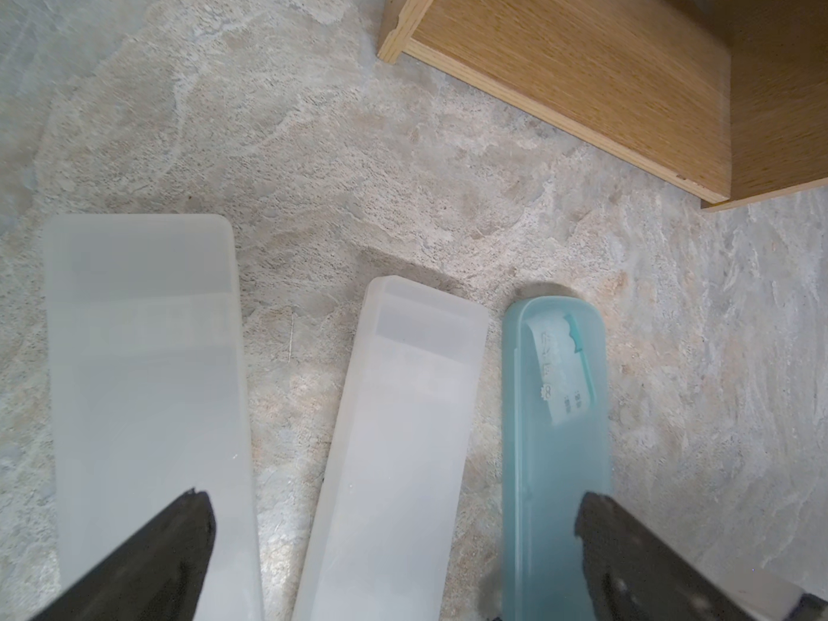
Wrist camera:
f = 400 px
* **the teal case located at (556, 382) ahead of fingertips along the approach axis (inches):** 4.9
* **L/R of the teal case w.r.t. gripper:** right
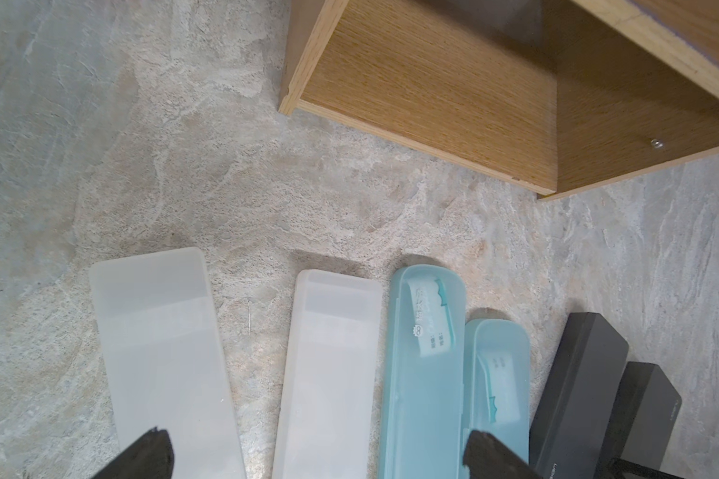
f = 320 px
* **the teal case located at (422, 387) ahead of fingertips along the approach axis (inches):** 5.4
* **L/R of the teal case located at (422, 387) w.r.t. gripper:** right
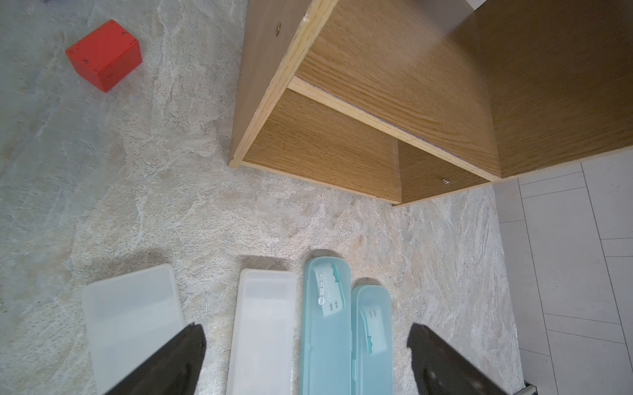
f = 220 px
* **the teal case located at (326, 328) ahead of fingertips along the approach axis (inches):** 5.3
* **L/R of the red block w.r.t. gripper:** left
